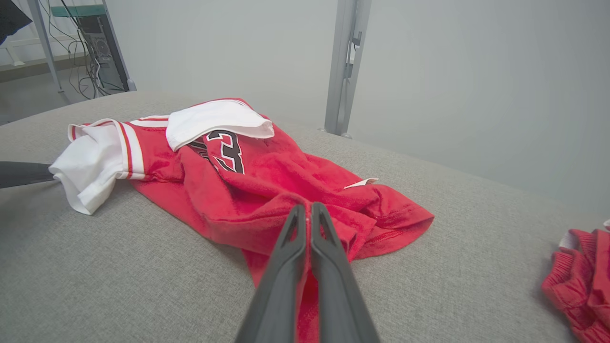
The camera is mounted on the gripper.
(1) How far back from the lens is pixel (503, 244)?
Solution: ~222mm
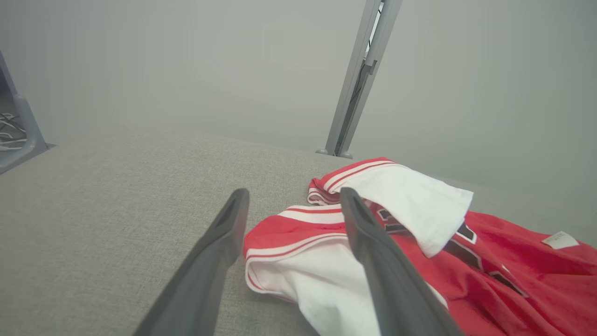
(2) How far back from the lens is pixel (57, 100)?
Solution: ~641mm
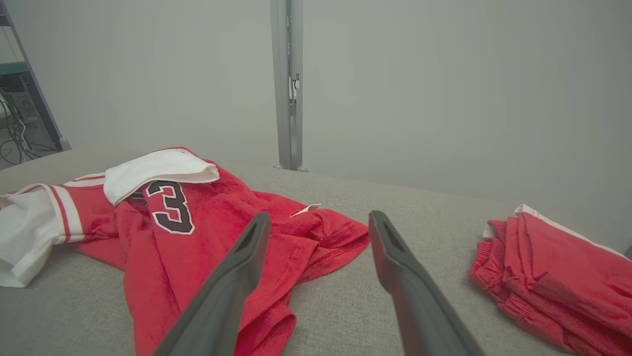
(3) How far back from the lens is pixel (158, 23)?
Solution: ~641mm
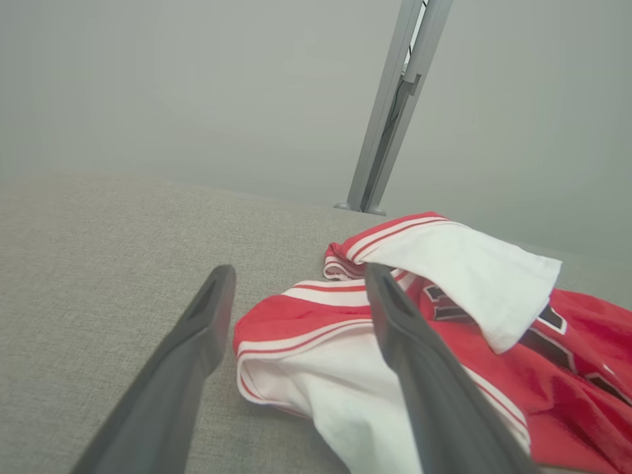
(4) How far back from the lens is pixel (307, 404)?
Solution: ~143mm
